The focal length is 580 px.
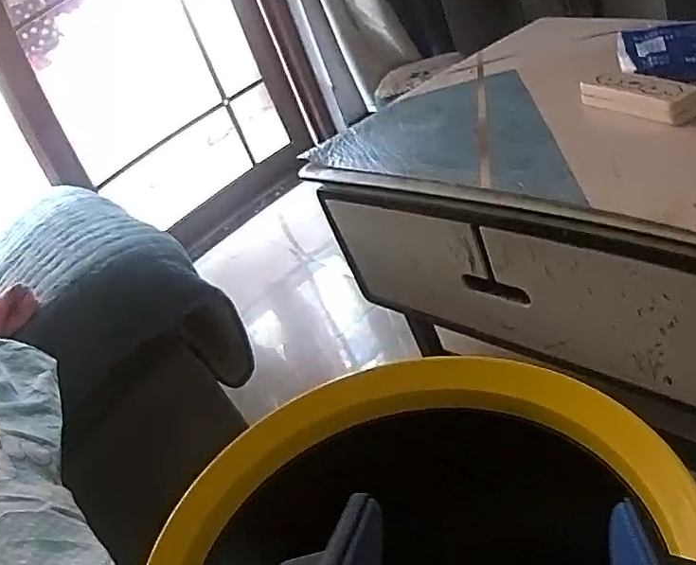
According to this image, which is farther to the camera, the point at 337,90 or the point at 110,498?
the point at 337,90

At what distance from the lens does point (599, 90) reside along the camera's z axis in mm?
659

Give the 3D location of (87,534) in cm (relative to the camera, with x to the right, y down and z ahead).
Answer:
(-16.7, 14.0, 30.4)

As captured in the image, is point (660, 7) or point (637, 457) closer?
point (637, 457)

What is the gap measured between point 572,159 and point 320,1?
1425 millimetres

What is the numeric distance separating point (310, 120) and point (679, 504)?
2.031m

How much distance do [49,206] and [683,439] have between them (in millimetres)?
1329

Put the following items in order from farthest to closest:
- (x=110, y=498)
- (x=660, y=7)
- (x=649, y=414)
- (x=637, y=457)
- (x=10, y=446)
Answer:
1. (x=660, y=7)
2. (x=110, y=498)
3. (x=649, y=414)
4. (x=10, y=446)
5. (x=637, y=457)

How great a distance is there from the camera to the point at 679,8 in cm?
133.8

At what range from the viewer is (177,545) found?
27.1 centimetres

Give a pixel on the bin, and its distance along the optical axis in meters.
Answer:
(651, 466), 0.204 meters

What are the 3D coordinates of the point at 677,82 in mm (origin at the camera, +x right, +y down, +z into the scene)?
(380, -260, 598)

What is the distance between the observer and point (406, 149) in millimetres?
771

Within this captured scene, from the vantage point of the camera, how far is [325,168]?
32.47 inches

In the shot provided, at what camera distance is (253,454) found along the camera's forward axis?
30.1cm

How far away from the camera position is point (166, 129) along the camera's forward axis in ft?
6.032

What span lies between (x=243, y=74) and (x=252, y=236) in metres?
0.581

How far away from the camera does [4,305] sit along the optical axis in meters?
0.733
